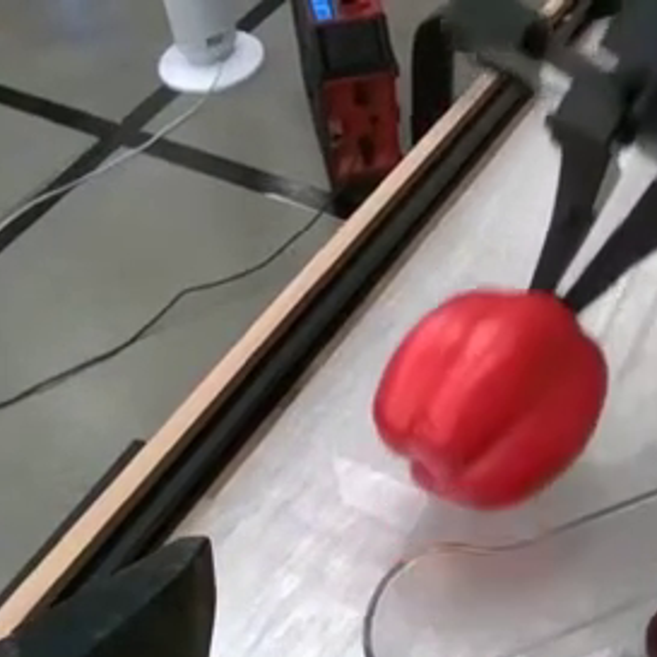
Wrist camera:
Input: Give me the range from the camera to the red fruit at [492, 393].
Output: ~284 mm.
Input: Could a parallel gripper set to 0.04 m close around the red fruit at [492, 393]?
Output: Nope.
